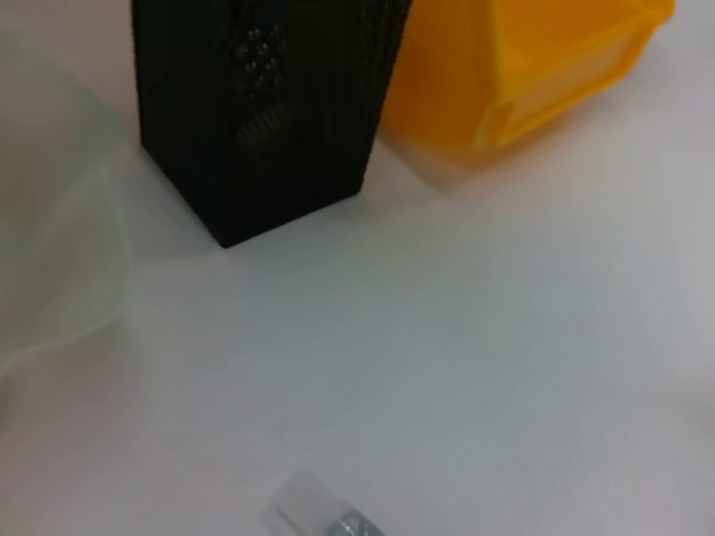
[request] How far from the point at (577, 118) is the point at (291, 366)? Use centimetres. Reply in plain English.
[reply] That's roughly 23.3 cm.
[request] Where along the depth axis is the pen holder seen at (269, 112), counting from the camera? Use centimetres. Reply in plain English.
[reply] That's 23.2 cm.
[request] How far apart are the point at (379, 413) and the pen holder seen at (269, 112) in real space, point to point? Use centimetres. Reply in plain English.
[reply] Somewhere around 11.2 cm.
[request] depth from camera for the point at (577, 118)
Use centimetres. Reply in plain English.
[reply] 38.2 cm.
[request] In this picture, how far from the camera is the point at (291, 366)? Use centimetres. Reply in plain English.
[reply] Depth: 24.8 cm.
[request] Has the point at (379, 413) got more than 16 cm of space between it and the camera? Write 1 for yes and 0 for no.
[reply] 1
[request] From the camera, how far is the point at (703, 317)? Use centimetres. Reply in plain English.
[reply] Depth: 30.2 cm.
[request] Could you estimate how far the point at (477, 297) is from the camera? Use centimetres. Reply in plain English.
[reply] 28.4 cm from the camera.
